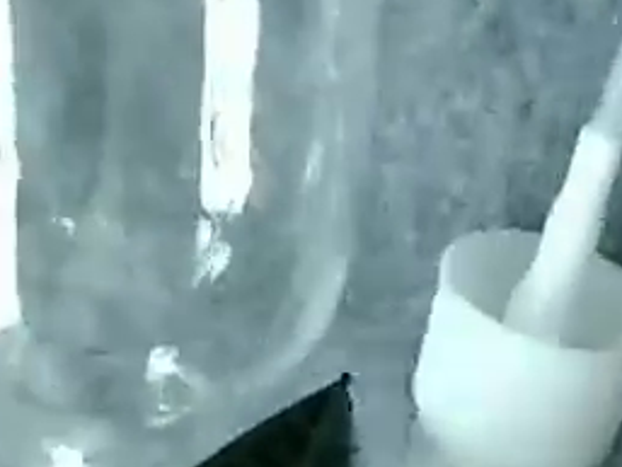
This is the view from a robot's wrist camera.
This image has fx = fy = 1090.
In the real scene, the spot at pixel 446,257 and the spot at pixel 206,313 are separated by 1.2 inches, point to point.
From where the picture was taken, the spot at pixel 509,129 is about 4.5 inches away.
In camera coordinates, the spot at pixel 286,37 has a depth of 4.5 inches.
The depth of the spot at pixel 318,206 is 4.7 inches.
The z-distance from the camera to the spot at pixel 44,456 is 5.5 inches.
